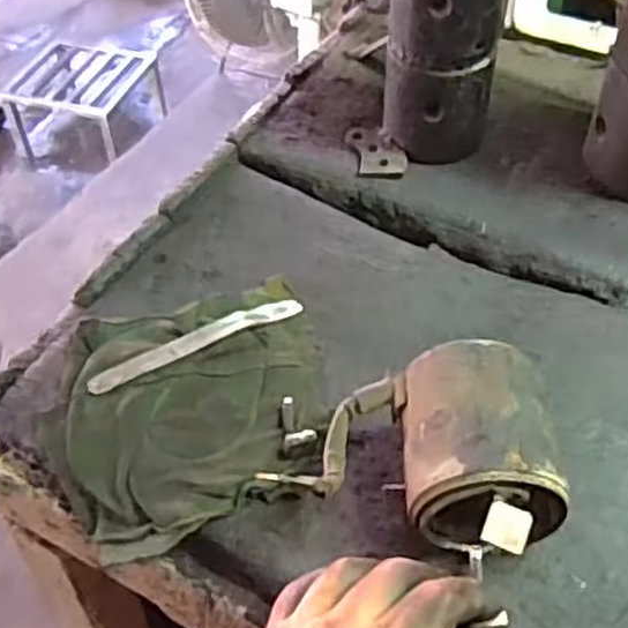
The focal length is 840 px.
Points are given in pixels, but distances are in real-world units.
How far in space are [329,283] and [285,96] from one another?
21.5cm

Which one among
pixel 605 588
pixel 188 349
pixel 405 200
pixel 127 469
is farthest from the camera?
pixel 405 200

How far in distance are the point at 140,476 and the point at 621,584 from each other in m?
0.268

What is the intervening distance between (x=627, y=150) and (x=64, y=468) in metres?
0.430

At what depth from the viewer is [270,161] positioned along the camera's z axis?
26.21 inches

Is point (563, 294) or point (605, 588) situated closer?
point (605, 588)

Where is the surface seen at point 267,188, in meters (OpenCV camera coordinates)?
(-0.036, -0.097, 0.638)

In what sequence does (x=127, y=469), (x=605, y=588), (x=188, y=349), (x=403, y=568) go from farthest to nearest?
(x=188, y=349) → (x=127, y=469) → (x=605, y=588) → (x=403, y=568)

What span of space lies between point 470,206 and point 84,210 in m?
1.478

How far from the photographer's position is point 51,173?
8.239 feet

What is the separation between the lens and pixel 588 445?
1.643ft

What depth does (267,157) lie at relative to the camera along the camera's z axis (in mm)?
667

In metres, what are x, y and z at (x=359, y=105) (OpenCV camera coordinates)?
(0.039, -0.178, 0.706)

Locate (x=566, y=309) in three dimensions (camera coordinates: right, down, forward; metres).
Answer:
(0.168, -0.003, 0.559)

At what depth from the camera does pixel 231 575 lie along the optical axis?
1.523 ft

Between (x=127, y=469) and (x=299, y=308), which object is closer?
(x=127, y=469)

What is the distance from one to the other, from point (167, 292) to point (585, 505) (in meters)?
0.305

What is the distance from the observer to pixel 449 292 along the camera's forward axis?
0.575m

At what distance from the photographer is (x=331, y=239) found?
60.9 centimetres

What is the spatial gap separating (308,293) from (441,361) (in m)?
0.157

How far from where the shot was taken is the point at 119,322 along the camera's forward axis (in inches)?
22.05

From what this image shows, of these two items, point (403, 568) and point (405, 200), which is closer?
point (403, 568)

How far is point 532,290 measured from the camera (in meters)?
0.572
